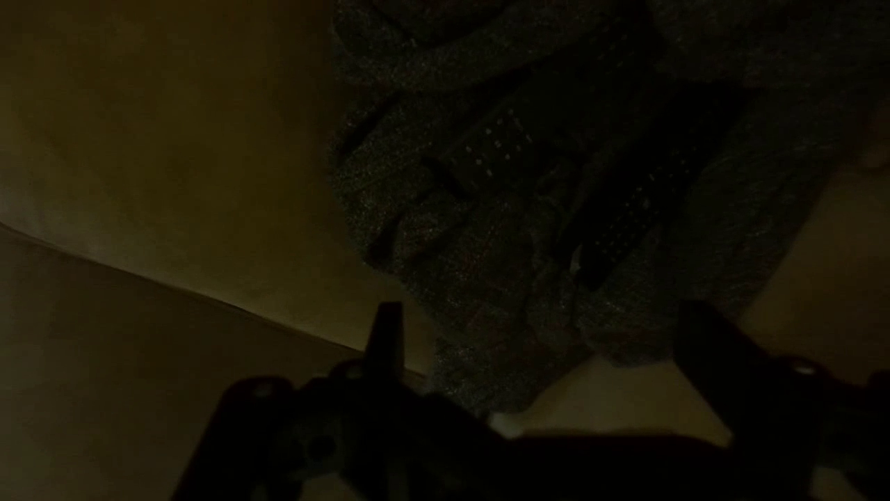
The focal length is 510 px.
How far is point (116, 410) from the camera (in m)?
0.544
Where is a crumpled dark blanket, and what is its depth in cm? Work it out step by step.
Location: (480, 257)
Opposite edges: (344, 207), (812, 207)
Size in pixels = 812 - 344 = 468 px
Actual size ≈ 32.2 cm
Depth = focal length * actual size / size in pixels = 510 * 32.2 / 468 = 35.1 cm
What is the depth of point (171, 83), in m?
0.391
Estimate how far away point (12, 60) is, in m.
0.389
